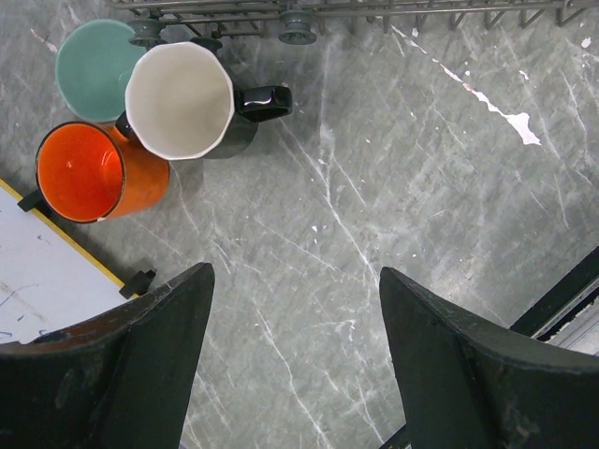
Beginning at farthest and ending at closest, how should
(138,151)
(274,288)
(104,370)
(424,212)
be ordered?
(274,288), (424,212), (138,151), (104,370)

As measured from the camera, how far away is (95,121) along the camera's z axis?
1.091 feet

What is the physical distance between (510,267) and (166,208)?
35.7cm

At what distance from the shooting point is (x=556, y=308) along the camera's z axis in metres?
0.351

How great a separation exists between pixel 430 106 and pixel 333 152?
0.099 metres

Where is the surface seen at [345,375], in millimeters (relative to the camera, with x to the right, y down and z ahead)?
(51, 161, 396)

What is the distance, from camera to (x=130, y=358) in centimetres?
8.6

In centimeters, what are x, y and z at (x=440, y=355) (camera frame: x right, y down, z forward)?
(3.7, 3.3, 9.4)

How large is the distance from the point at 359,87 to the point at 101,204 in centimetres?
27.9

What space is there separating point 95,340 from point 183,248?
0.338 m

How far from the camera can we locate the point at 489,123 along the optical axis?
0.333m

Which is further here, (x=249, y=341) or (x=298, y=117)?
(x=249, y=341)

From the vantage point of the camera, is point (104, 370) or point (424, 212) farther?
point (424, 212)

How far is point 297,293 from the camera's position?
39.0 centimetres

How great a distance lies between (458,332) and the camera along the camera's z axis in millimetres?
86

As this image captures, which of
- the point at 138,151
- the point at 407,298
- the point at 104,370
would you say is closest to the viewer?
the point at 104,370

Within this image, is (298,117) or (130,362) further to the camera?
(298,117)

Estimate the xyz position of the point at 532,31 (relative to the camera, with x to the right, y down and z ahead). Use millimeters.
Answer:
(203, -170, 315)

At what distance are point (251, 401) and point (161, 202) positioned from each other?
0.248 m

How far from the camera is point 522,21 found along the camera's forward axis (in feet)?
1.029

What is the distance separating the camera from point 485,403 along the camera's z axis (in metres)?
0.073

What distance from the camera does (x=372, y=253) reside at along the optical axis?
0.369 metres

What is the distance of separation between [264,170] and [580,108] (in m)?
0.292
